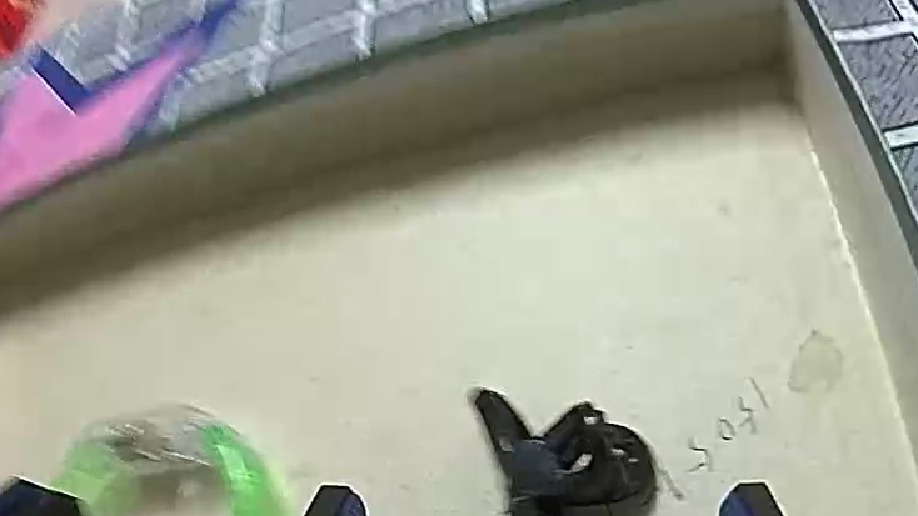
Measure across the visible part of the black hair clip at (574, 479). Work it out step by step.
Physical span ≈ 3.0 cm
Edge pixels: (505, 498), (653, 459)
Apparent span = √((653 − 505)² + (498 − 459)²) = 153 px
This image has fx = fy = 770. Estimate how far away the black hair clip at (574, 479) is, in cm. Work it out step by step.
Depth = focal length × physical span / apparent span = 770 × 3.0 / 153 = 15.1 cm
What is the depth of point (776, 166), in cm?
17.7
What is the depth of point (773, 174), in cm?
17.7
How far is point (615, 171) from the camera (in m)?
0.188
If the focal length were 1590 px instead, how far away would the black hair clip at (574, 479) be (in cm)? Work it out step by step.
Depth = focal length × physical span / apparent span = 1590 × 3.0 / 153 = 31.2 cm
